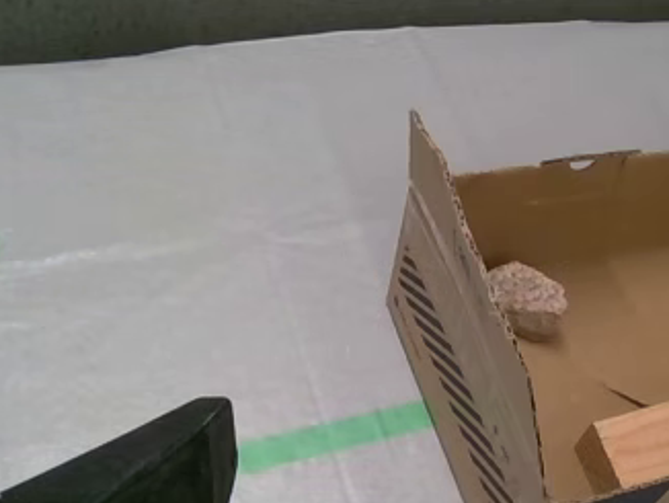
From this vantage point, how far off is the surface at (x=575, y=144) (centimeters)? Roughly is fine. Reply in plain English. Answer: 65 cm.
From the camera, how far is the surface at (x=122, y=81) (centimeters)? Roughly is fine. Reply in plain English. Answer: The camera is 64 cm from the surface at (x=122, y=81).
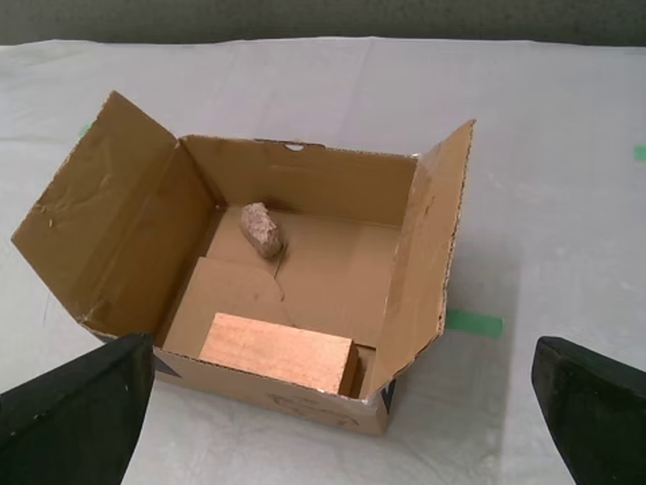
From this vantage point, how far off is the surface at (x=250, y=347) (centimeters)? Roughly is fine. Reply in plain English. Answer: 42 cm.
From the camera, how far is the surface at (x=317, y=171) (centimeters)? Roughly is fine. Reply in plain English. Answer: The camera is 46 cm from the surface at (x=317, y=171).
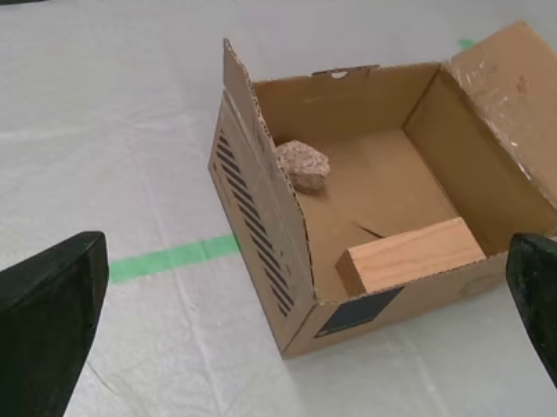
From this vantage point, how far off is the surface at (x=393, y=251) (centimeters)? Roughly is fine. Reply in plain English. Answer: 47 cm.
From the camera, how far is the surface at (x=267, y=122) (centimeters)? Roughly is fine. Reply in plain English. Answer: The camera is 50 cm from the surface at (x=267, y=122).
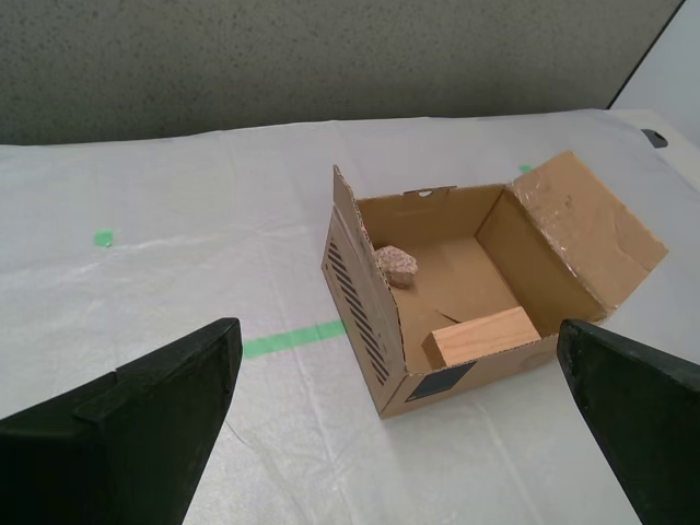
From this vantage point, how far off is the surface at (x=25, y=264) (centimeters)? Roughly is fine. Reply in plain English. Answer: 45 cm.
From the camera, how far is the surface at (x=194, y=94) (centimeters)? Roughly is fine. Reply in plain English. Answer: The camera is 70 cm from the surface at (x=194, y=94).
